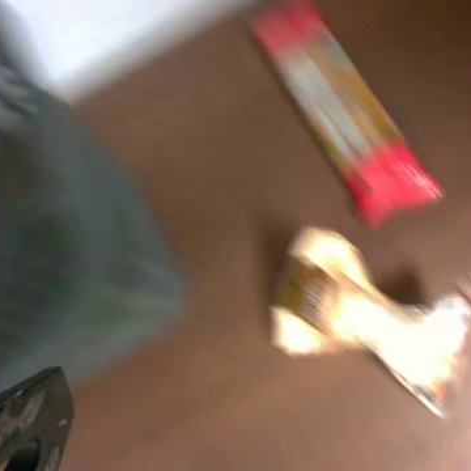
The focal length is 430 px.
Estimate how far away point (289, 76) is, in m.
0.539
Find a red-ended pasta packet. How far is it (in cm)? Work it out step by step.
Location: (391, 185)
Edge pixels: (314, 131), (371, 92)
Apparent size = sqrt((371 - 314)**2 + (131 - 92)**2) = 69 px
True size ~ 8.4 cm
Depth = focal length * true size / apparent size = 430 * 8.4 / 69 = 52.3 cm
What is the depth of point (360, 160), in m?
0.493
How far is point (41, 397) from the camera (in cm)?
8.3
